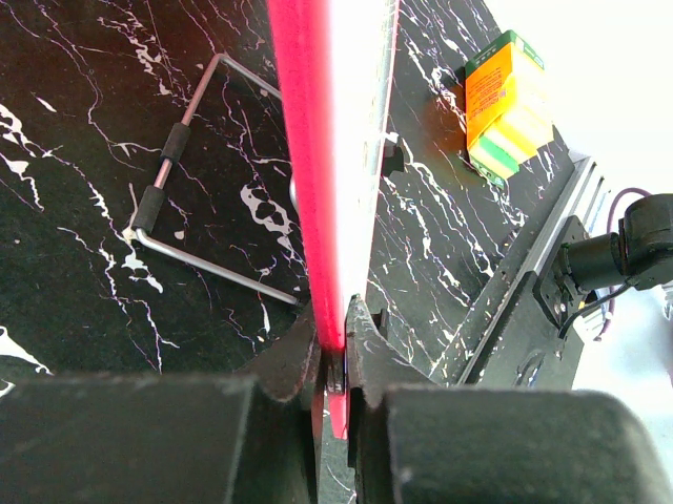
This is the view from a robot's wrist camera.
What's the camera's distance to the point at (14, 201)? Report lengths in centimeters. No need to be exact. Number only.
19

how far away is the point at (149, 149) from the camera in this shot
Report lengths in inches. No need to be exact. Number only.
10

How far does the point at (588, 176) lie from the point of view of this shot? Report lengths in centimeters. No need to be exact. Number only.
67

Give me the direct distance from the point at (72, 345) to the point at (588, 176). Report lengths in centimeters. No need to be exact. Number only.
74

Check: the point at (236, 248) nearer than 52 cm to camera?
Yep.

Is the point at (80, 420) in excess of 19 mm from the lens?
Yep.

